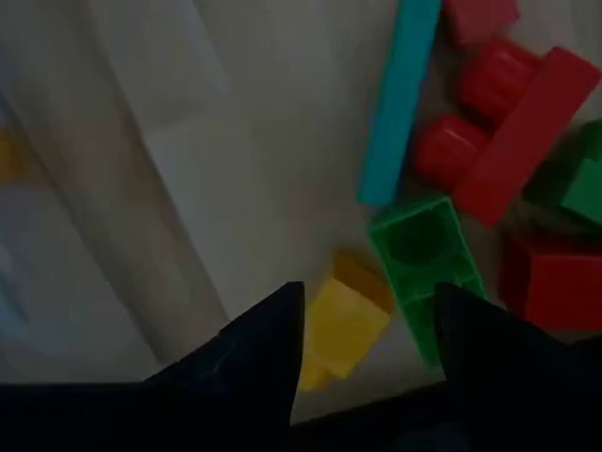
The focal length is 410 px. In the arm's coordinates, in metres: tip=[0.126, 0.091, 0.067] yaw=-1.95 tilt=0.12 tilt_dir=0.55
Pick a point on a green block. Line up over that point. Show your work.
Green block: pixel (422, 255)
Where the gripper would land: (373, 239)
Error right in the image ≈ 0.021 m
Error up in the image ≈ -0.011 m
Image right, in the arm's axes = (cos(yaw), sin(yaw)) = (cos(-1.95), sin(-1.95)) = (-0.370, -0.929)
Image up, in the arm's axes = (-sin(yaw), cos(yaw)) = (0.929, -0.370)
Move = error right · image right + error up · image up = 0.021 · (-0.370, -0.929) + (-0.011) · (0.929, -0.370) = (-0.018, -0.015) m
Goal = tip + move = (0.126, 0.091) + (-0.018, -0.015) = (0.108, 0.076) m
Length of the move = √((-0.018)² + (-0.015)²) = 0.023 m
Lined up already (within 0.02 m)? 0.023 ≥ 0.02, so no
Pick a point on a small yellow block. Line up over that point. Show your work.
Small yellow block: pixel (340, 320)
Where the gripper would land: (373, 239)
Error right in the image ≈ -0.012 m
Error up in the image ≈ -0.035 m
Image right, in the arm's axes = (cos(yaw), sin(yaw)) = (cos(-1.95), sin(-1.95)) = (-0.370, -0.929)
Image up, in the arm's axes = (-sin(yaw), cos(yaw)) = (0.929, -0.370)
Move = error right · image right + error up · image up = -0.012 · (-0.370, -0.929) + (-0.035) · (0.929, -0.370) = (-0.028, 0.024) m
Goal = tip + move = (0.126, 0.091) + (-0.028, 0.024) = (0.098, 0.115) m
Length of the move = √((-0.028)² + 0.024²) = 0.037 m
Lined up already (within 0.02 m)? 0.037 ≥ 0.02, so no
